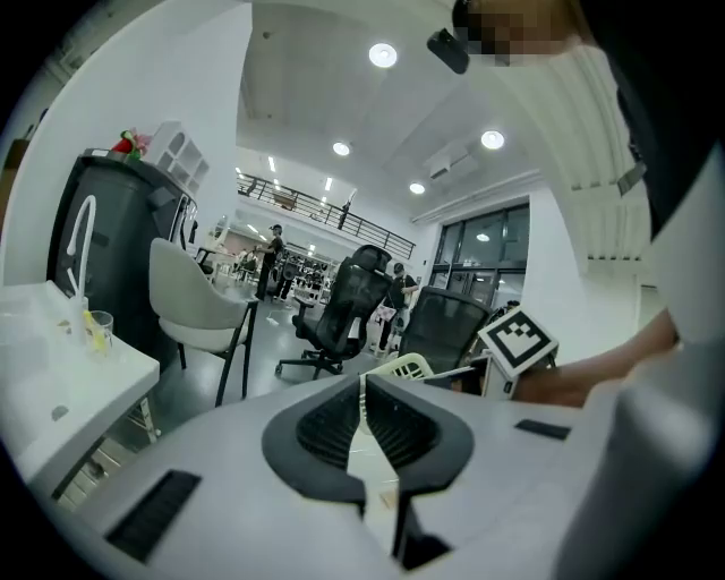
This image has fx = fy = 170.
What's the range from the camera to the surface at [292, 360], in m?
1.308 m or so.
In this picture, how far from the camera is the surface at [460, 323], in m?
I'd say 0.981 m.
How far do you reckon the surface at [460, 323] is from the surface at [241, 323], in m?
Just about 1.178 m.
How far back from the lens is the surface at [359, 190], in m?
Approximately 6.265 m.
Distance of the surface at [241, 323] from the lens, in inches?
Approximately 24.4 in.
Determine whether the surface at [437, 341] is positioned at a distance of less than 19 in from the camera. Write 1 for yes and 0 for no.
0
